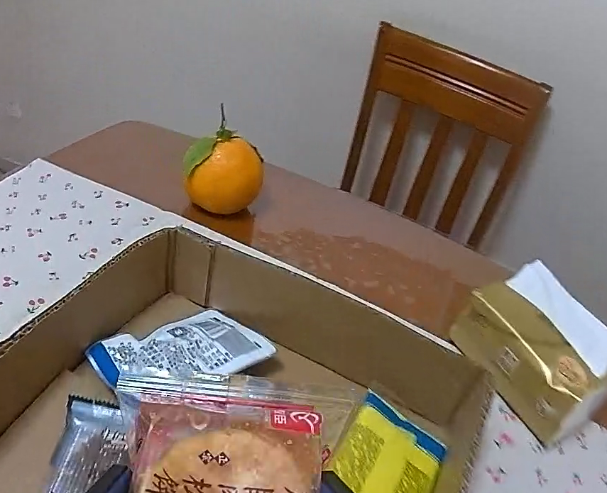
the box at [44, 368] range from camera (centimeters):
29
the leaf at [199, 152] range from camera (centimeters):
51
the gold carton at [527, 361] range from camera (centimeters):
38
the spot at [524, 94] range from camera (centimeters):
101
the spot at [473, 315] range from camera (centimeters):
42
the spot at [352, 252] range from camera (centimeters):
53
